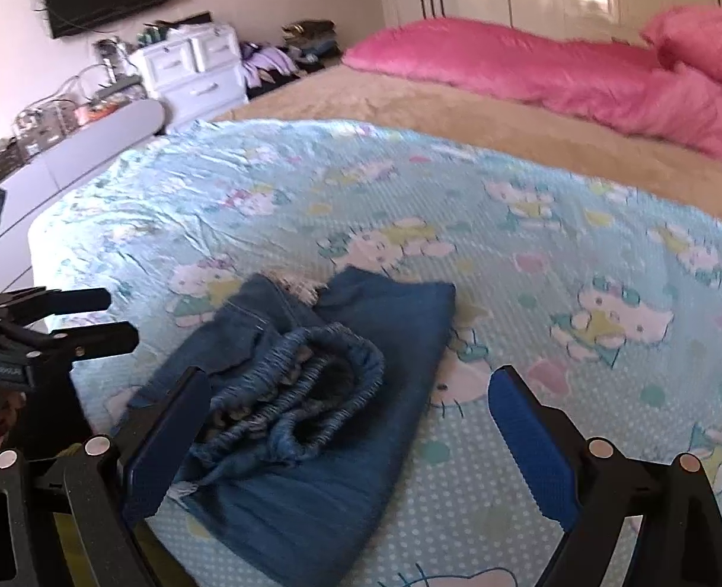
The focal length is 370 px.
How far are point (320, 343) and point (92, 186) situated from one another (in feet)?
2.804

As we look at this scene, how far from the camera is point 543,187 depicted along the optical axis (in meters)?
0.416

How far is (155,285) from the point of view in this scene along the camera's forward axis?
37.4 centimetres

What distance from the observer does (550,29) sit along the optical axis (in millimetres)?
1716

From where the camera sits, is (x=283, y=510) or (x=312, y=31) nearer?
(x=283, y=510)

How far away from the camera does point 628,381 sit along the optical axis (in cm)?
21.0

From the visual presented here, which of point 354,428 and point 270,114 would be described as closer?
point 354,428

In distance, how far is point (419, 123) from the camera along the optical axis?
0.653 metres

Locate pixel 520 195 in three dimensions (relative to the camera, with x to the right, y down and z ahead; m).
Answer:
(0.198, -0.119, 0.410)

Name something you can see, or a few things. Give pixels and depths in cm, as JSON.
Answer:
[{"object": "pants", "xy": [322, 407], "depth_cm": 19.9}, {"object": "bed", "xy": [406, 98], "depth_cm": 81.4}, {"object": "elastic waistband", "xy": [299, 371], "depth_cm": 20.6}]

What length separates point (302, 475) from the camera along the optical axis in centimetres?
19.1

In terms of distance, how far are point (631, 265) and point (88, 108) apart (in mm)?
1979

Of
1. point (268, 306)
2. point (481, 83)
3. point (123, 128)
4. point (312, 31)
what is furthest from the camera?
point (312, 31)

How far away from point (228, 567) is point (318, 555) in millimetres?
63

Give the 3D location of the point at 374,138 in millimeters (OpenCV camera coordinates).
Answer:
(26, -274, 606)

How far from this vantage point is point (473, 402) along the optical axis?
225 mm

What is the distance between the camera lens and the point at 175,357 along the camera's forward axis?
0.260 meters

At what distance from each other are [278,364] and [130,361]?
0.194 metres
